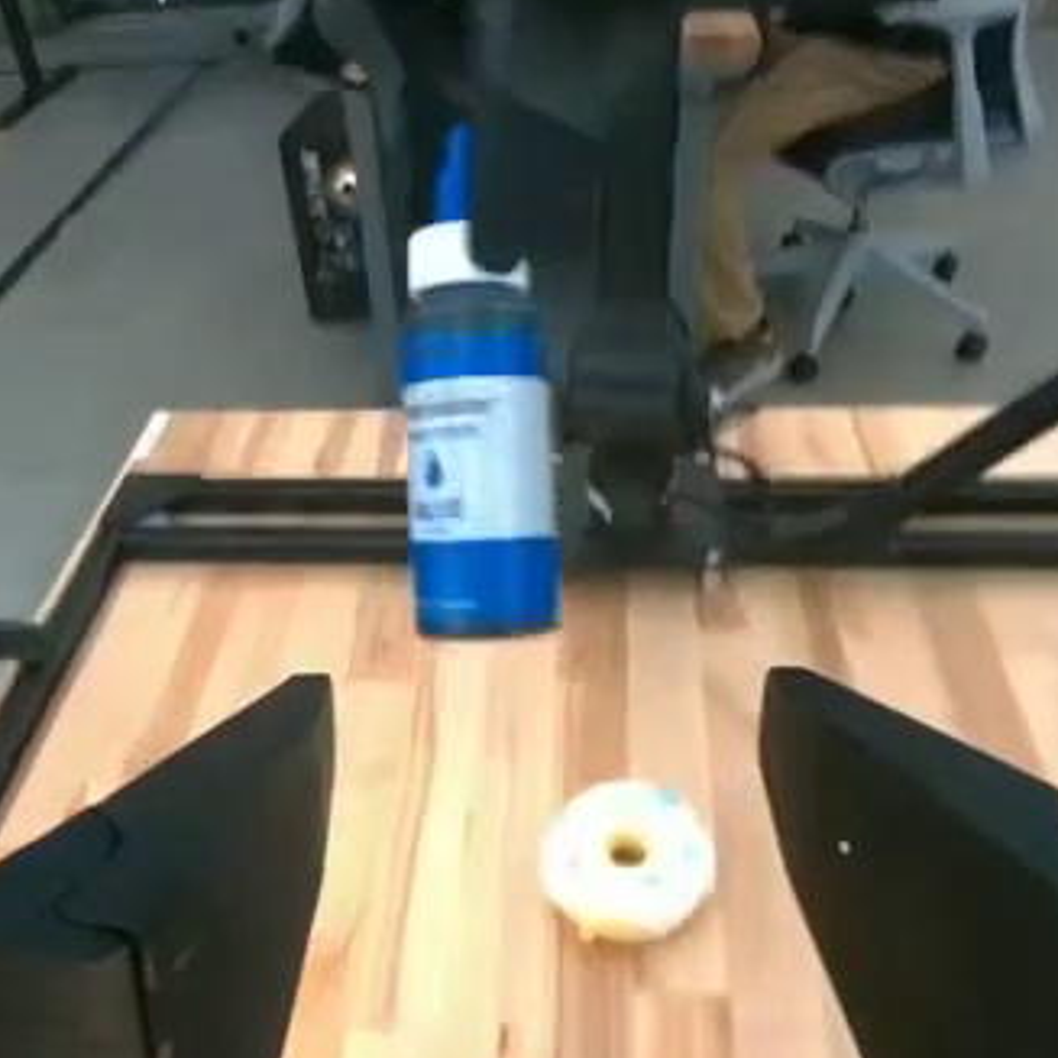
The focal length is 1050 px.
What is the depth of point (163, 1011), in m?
0.061
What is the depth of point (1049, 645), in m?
0.628
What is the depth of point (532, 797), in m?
0.577
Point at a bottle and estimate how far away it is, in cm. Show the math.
Position in the image: (477, 422)
Opposite edges: (467, 130), (488, 635)
Span in pixels = sqrt((488 - 467)^2 + (635 - 130)^2) = 505 px
Physical span ≈ 12.0 cm
Distance = focal length * physical span / span in pixels = 1050 * 12.0 / 505 = 25.0 cm
